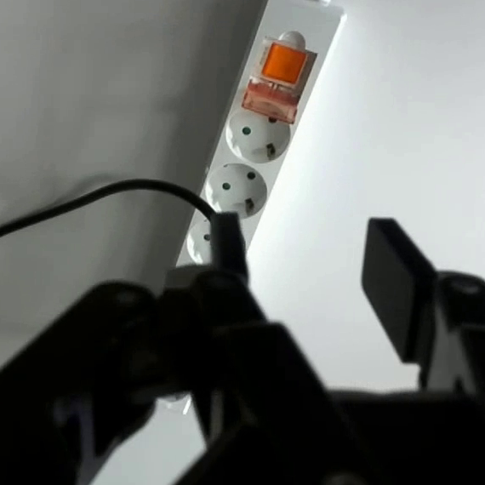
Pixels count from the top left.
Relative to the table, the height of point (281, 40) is 43 mm.
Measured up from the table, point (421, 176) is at 0 mm.
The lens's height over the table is 424 mm.
